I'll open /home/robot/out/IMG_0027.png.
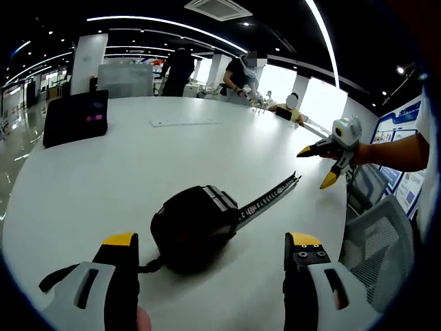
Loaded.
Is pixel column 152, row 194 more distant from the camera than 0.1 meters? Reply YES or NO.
YES
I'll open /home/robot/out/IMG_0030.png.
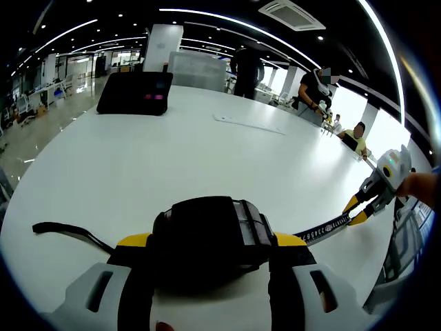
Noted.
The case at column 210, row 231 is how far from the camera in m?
0.072 meters
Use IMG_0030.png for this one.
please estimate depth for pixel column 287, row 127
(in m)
0.649 meters
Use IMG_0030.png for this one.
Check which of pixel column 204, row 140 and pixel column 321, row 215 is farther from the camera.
pixel column 204, row 140
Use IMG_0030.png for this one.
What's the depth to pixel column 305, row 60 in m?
3.536 meters
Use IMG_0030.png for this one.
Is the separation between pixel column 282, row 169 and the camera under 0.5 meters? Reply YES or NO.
YES
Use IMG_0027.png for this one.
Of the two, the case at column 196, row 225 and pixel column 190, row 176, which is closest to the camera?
the case at column 196, row 225
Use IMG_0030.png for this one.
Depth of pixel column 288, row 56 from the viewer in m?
3.697 meters
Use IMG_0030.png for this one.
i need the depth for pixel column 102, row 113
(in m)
0.335 meters
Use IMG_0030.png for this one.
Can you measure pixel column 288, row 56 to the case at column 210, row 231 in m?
6.110 meters
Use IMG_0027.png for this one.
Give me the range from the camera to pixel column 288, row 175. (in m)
0.380 meters
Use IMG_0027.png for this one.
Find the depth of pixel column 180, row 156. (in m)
0.328 meters
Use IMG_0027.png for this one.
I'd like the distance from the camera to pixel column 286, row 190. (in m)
0.309 meters
